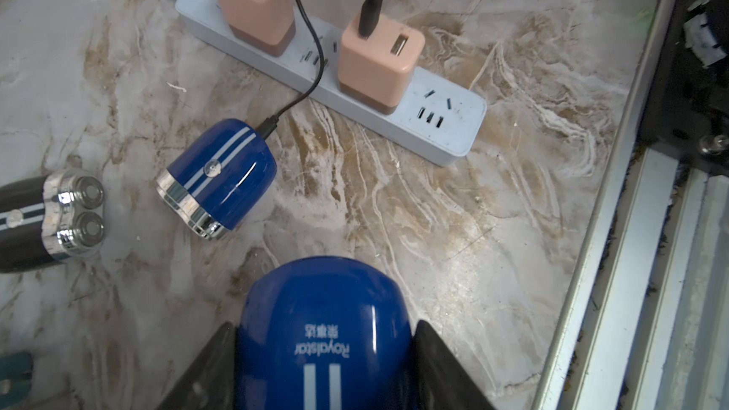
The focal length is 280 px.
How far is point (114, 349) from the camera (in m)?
0.180
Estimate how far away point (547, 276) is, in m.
0.187
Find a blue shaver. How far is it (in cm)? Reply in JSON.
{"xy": [219, 177], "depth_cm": 17.2}
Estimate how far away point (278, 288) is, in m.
0.084
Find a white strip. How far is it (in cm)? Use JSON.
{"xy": [244, 129], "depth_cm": 18.4}
